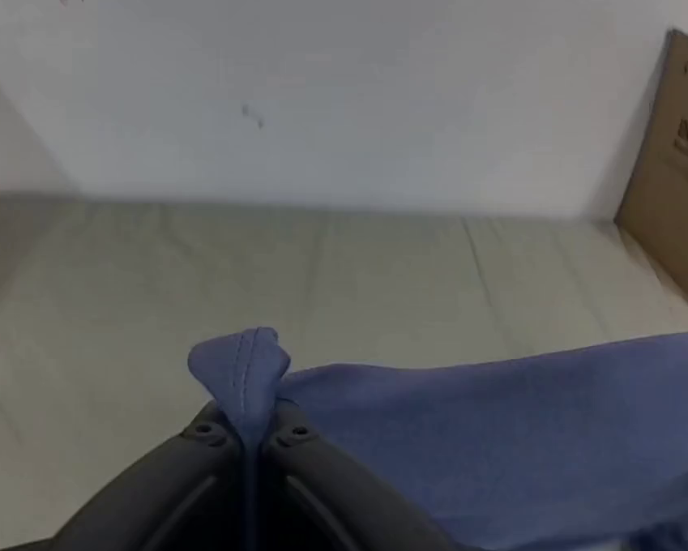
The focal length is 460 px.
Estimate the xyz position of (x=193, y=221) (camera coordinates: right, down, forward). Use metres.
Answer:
(-0.263, -0.092, 0.772)

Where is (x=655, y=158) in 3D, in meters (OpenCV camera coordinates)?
(0.754, -0.239, 0.928)

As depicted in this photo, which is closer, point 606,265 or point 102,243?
point 102,243

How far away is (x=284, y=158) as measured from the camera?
0.84m

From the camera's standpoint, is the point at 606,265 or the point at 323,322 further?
the point at 606,265

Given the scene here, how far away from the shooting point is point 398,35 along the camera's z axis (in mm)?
735

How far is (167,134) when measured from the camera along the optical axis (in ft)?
2.52

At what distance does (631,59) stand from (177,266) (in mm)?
1014

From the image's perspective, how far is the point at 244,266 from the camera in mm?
687

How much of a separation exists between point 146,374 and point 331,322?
24.9 cm

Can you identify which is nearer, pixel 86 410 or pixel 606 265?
pixel 86 410

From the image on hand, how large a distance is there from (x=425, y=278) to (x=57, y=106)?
72.4 centimetres

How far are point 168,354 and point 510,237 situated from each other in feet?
2.24

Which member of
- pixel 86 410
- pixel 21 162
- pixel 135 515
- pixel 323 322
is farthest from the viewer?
pixel 21 162

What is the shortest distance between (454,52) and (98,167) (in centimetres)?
71.3

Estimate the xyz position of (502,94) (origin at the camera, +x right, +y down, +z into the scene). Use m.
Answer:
(0.322, -0.340, 0.832)

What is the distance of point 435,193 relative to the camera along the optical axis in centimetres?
93.6

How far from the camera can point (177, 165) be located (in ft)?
2.66

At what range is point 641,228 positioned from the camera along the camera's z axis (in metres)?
0.99

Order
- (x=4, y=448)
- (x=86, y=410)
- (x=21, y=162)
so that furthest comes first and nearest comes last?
(x=21, y=162), (x=86, y=410), (x=4, y=448)

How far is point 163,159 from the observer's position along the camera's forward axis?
0.80 meters

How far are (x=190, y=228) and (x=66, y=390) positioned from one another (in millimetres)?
388

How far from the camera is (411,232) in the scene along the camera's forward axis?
0.85 m
